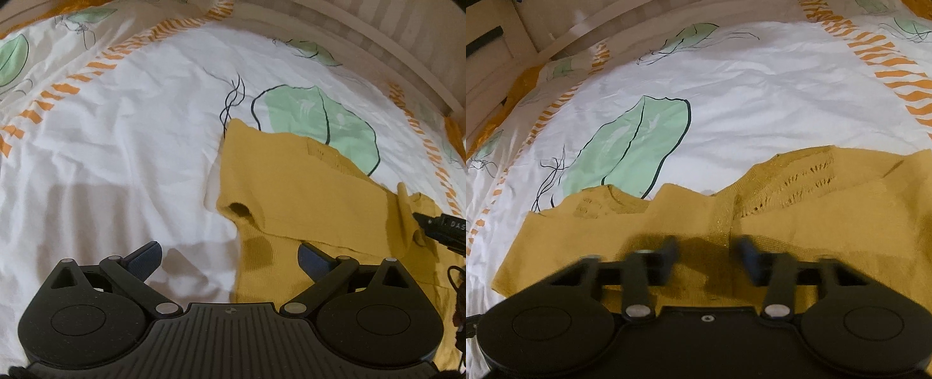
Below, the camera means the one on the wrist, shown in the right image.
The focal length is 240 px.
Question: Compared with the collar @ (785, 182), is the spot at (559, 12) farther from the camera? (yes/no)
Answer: yes

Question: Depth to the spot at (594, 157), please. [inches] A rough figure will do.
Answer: roughly 13 in

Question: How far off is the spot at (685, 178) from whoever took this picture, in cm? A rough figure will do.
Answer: roughly 21 cm

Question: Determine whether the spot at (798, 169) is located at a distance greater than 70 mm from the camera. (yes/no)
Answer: yes

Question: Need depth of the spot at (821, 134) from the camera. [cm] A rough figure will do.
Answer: roughly 18 cm

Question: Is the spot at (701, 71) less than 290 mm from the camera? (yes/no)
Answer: no

